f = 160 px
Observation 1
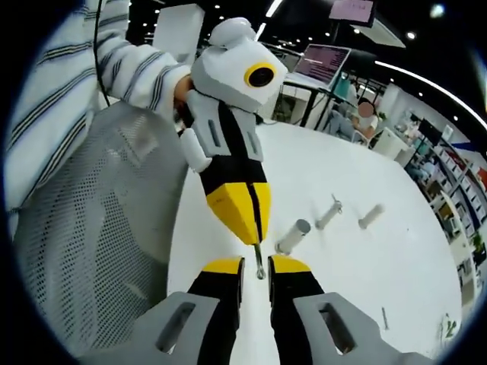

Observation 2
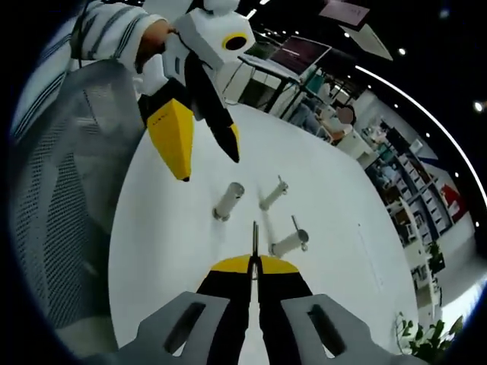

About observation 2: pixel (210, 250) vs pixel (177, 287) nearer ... pixel (177, 287)
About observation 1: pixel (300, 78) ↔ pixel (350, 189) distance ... 59.2 centimetres
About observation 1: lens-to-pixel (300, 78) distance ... 62.9 centimetres
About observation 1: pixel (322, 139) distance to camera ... 55.4 centimetres
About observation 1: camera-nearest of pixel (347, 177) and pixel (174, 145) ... pixel (174, 145)
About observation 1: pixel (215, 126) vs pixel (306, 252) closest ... pixel (215, 126)
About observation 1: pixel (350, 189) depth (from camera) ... 35.9 centimetres
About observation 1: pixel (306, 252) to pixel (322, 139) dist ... 47.5 centimetres
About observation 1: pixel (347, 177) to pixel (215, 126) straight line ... 41.6 centimetres
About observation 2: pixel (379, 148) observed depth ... 313.1 centimetres
